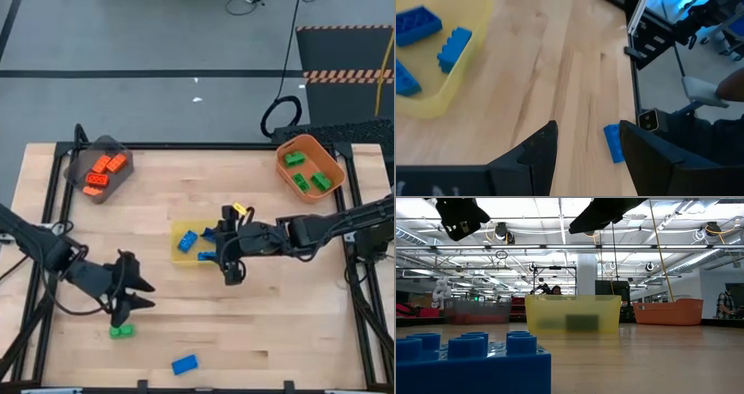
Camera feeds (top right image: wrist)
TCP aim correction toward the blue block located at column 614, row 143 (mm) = right by 62 and down by 114
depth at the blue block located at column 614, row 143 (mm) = 296
